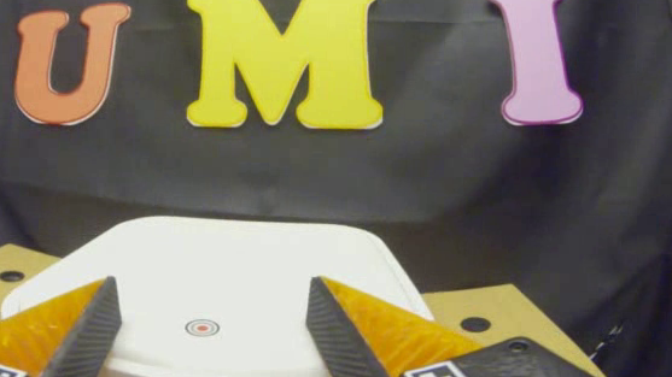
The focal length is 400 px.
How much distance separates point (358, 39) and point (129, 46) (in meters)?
0.449

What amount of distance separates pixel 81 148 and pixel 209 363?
72.2 centimetres

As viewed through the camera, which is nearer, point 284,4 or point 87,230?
point 284,4

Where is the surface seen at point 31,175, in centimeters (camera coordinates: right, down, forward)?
(-65.9, -0.6, 65.3)

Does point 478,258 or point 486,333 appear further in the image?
point 478,258

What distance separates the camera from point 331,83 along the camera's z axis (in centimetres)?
63.5

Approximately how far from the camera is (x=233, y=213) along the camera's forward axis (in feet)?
2.235

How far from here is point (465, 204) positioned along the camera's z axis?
662 millimetres

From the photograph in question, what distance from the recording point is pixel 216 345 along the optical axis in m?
0.142

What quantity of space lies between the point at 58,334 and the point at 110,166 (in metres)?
0.682

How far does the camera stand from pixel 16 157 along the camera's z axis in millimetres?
642

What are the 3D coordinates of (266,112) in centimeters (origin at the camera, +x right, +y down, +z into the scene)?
(-12.1, -15.0, 65.0)

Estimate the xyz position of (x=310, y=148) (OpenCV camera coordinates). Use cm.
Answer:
(-4.3, -7.8, 66.0)

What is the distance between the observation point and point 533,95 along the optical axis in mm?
598

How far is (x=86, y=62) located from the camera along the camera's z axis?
2.032 ft

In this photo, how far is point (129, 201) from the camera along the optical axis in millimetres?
675

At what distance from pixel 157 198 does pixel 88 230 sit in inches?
7.74

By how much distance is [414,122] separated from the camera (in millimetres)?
637

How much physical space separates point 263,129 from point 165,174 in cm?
21.2

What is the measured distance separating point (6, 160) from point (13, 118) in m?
0.119

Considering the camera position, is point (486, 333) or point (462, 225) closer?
point (486, 333)
